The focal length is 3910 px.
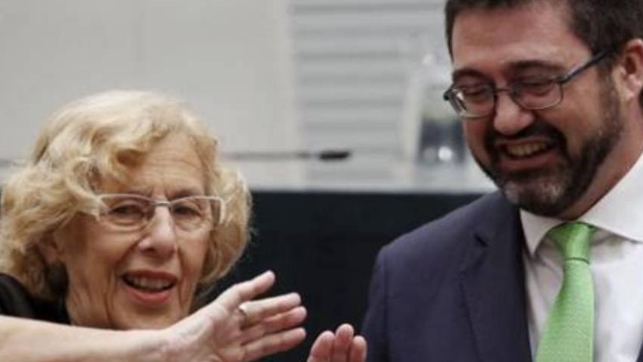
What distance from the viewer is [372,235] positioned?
309 inches

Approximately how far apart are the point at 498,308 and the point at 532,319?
0.07 meters

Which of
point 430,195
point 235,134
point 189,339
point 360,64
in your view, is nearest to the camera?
point 189,339

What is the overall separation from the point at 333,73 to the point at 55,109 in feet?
12.8

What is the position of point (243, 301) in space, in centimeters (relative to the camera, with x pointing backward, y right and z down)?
(-543, -11, 17)

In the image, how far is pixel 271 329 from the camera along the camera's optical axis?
5643 mm

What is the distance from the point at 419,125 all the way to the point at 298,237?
1.94 meters

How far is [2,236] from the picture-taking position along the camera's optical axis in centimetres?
624

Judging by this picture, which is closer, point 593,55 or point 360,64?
point 593,55

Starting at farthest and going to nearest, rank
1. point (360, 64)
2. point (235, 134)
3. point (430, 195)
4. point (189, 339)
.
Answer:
point (360, 64), point (235, 134), point (430, 195), point (189, 339)

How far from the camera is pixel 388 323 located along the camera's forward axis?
598cm

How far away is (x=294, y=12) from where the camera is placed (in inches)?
522

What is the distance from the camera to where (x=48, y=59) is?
953cm

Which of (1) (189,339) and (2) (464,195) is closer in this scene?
(1) (189,339)

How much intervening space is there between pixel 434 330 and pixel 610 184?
0.36 metres

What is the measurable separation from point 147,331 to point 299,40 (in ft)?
25.9

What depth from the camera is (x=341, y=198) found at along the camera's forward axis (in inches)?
308

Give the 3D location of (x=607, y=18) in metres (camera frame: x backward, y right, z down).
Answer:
(-5.72, 0.42, -0.24)

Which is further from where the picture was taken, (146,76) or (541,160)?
(146,76)

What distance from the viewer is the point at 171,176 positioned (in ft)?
19.9

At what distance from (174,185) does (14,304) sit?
358 millimetres

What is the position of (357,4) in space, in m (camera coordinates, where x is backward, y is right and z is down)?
(-13.27, 0.12, -0.60)

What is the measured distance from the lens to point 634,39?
5772 mm
